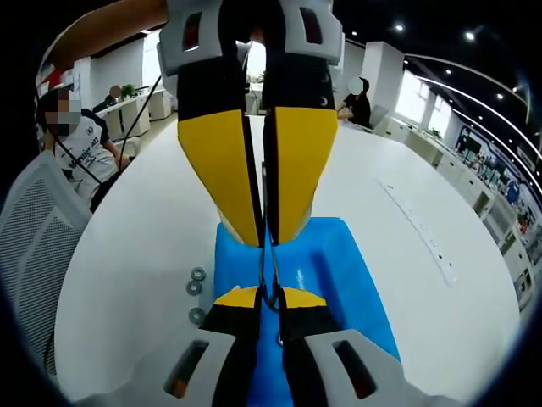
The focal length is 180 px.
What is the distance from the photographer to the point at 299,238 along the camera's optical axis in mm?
178

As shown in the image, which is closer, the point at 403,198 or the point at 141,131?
the point at 403,198

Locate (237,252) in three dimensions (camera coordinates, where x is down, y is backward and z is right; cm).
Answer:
(4.5, -17.4, -3.5)

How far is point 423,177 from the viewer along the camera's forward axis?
458mm

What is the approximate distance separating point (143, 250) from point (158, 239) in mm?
25

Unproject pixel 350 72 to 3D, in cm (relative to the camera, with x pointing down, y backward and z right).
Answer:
(-330.9, -317.0, 190.2)

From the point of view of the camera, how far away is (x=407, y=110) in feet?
10.53

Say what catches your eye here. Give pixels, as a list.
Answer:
- thin metal tweezers (275,264)

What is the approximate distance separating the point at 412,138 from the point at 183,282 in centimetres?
324.4

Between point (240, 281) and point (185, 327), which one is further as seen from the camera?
point (240, 281)

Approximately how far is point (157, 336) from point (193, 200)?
18.9 cm

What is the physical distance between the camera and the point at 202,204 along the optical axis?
24.0 centimetres

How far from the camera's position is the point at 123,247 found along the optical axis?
0.535ft

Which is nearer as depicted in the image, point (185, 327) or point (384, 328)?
point (384, 328)

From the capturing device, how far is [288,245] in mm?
182

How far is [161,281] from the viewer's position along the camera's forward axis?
14.7 centimetres

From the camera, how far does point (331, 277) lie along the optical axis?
0.556ft

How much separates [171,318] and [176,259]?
0.222 feet
